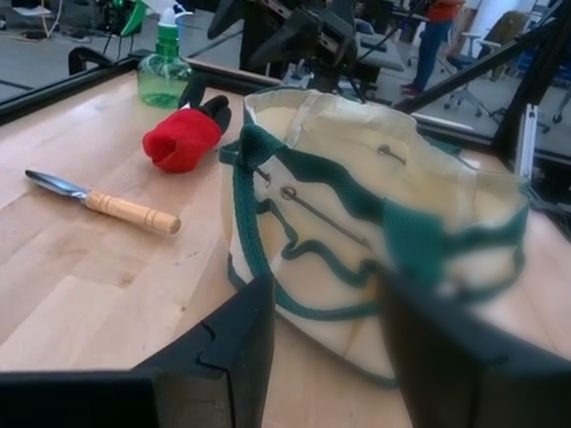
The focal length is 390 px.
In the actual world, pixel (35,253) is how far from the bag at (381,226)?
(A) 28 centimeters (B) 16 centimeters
(A) 28 centimeters
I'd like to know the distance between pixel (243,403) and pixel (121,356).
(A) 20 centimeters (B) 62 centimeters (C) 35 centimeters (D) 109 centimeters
(A) 20 centimeters
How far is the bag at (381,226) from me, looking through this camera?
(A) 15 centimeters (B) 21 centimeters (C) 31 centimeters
(A) 15 centimeters
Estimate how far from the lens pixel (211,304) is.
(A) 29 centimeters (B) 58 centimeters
(A) 29 centimeters
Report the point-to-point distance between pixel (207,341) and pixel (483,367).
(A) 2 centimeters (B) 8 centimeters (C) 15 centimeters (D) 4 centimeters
(D) 4 centimeters
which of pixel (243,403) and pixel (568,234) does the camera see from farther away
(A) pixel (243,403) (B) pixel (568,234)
(B) pixel (568,234)
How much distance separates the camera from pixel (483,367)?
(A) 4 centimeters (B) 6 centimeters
(B) 6 centimeters
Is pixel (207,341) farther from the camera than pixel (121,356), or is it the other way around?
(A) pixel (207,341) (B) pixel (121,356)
(B) pixel (121,356)
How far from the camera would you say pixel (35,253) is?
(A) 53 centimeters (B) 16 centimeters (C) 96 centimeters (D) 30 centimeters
(D) 30 centimeters
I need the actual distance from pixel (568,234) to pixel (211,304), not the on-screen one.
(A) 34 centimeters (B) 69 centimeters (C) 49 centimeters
(C) 49 centimeters
